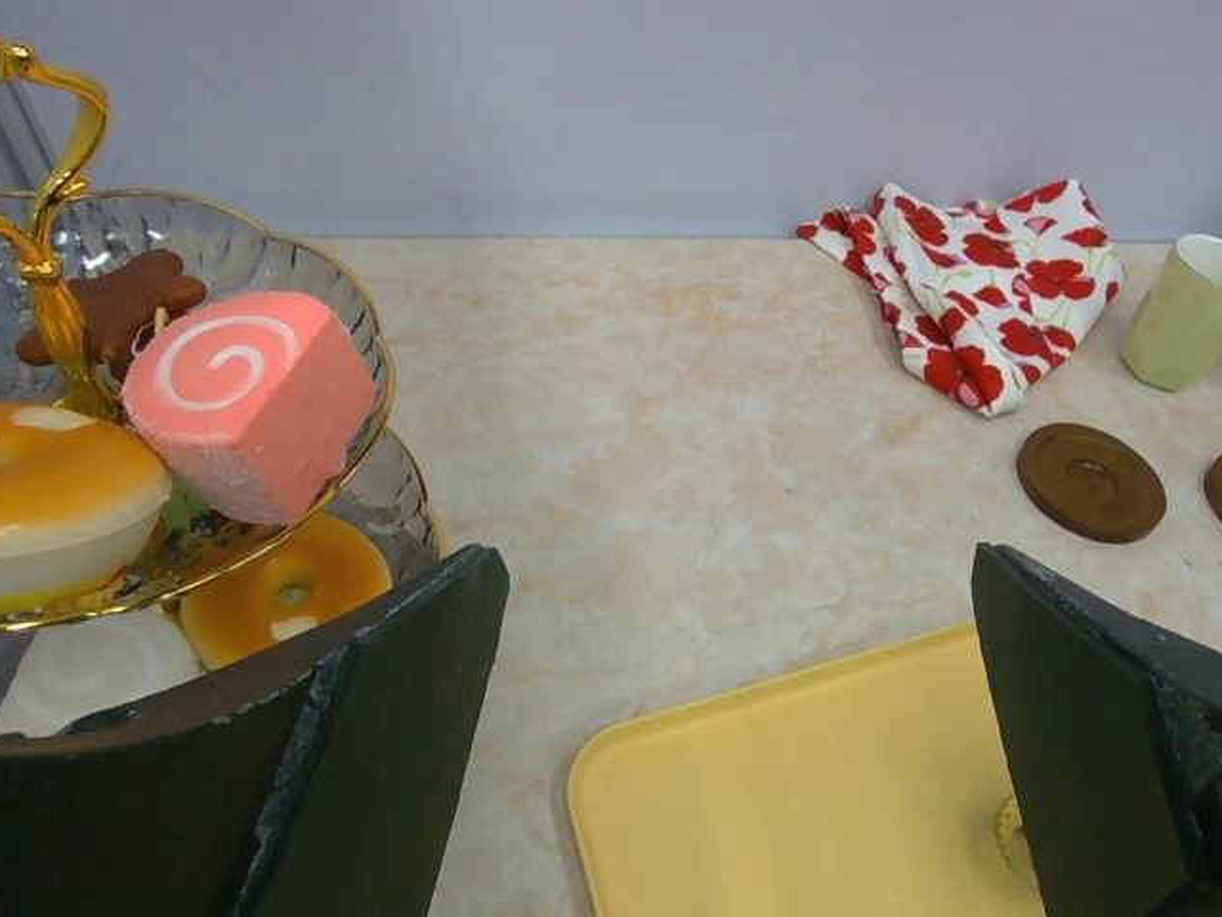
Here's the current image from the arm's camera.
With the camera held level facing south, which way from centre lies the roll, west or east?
east
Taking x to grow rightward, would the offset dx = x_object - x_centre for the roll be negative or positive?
negative
